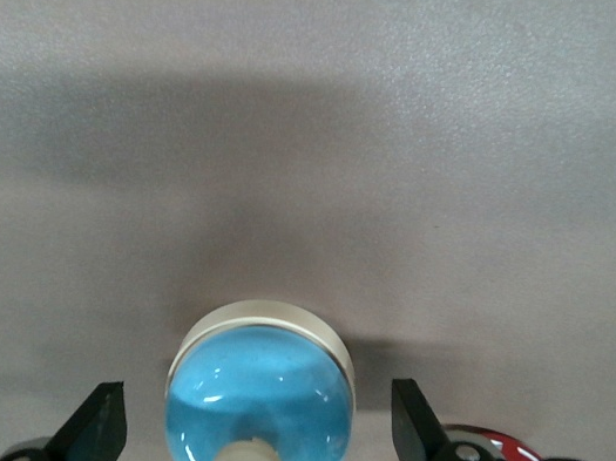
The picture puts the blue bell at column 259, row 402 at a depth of 0.124 m.
